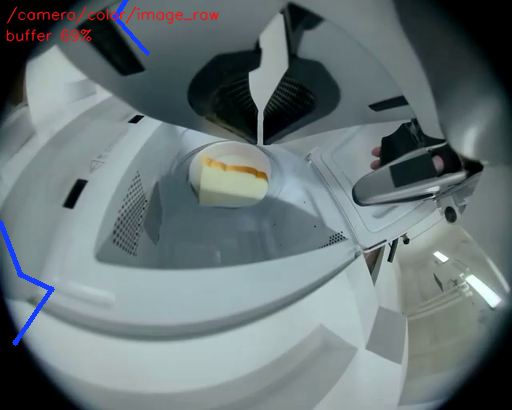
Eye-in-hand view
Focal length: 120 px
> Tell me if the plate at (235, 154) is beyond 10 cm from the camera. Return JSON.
{"estimate": true}
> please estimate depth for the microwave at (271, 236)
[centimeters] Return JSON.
{"estimate_cm": 36.4}
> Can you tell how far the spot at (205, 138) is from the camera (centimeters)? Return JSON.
{"estimate_cm": 17.1}
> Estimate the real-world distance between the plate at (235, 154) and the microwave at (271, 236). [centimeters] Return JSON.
{"estimate_cm": 26.0}
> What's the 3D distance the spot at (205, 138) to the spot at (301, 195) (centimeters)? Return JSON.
{"estimate_cm": 23.4}
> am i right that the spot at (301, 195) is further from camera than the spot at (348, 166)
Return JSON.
{"estimate": true}
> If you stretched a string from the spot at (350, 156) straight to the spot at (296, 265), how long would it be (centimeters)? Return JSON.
{"estimate_cm": 23.5}
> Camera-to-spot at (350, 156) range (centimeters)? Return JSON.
{"estimate_cm": 19.1}
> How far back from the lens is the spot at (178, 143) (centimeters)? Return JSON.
{"estimate_cm": 15.6}
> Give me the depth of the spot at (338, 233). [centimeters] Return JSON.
{"estimate_cm": 18.6}
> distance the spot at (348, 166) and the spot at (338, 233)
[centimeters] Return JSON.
{"estimate_cm": 12.9}
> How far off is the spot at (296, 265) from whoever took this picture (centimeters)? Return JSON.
{"estimate_cm": 8.5}
